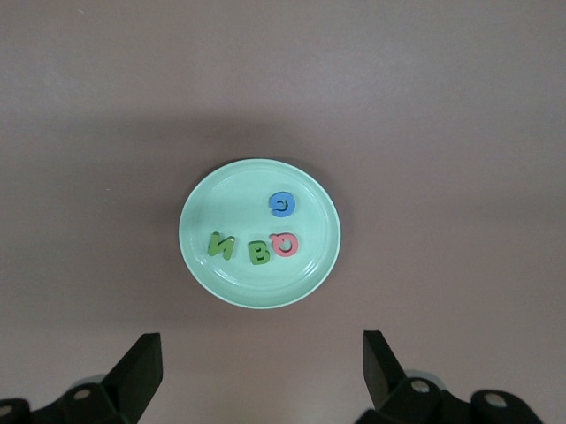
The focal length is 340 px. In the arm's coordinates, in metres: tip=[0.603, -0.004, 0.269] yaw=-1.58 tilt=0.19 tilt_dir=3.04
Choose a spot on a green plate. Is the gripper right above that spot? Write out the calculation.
Green plate: pixel (228, 203)
Going straight down, the gripper lands at: (277, 197)
Error right in the image ≈ -0.061 m
Error up in the image ≈ -0.009 m
Image right, in the arm's axes = (cos(yaw), sin(yaw)) = (cos(-1.58), sin(-1.58)) = (-0.009, -1.000)
Image up, in the arm's axes = (-sin(yaw), cos(yaw)) = (1.000, -0.009)
Move = error right × image right + error up × image up = -0.061 × (-0.009, -1.000) + (-0.009) × (1.000, -0.009) = (-0.008, 0.061) m
Target = tip + move = (0.603, -0.004) + (-0.008, 0.061) = (0.595, 0.057) m
Distance to move = √((-0.008)² + 0.061²) = 0.062 m
Lined up (within 0.02 m)? 0.062 ≥ 0.02, so no
